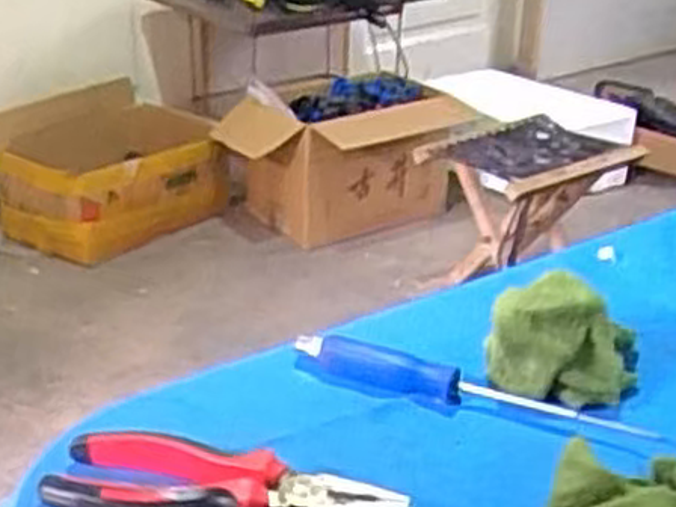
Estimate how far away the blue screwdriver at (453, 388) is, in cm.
55.3
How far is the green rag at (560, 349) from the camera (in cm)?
56.0
